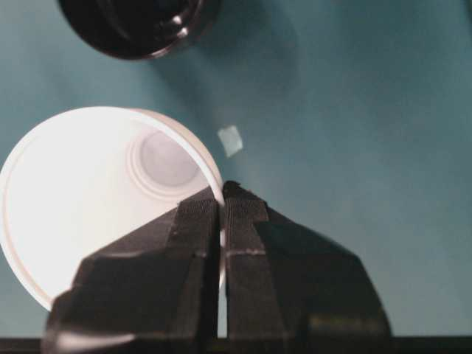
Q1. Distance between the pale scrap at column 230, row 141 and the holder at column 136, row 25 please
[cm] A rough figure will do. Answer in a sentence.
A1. That's roughly 9cm.

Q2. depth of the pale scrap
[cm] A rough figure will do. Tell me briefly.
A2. Estimated at 30cm.

